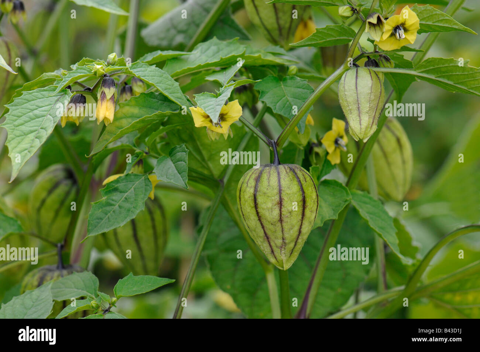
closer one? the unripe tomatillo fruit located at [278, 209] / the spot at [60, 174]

The unripe tomatillo fruit located at [278, 209]

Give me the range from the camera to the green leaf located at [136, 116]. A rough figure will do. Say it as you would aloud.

Twelve inches

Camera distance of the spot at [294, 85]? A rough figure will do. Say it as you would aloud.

Thirteen inches

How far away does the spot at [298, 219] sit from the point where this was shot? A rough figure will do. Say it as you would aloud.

Eleven inches

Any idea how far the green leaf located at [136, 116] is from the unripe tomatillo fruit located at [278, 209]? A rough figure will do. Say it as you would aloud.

Three inches

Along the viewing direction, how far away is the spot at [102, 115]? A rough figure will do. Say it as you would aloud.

Twelve inches

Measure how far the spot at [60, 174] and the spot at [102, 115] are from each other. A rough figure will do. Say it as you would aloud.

Six inches

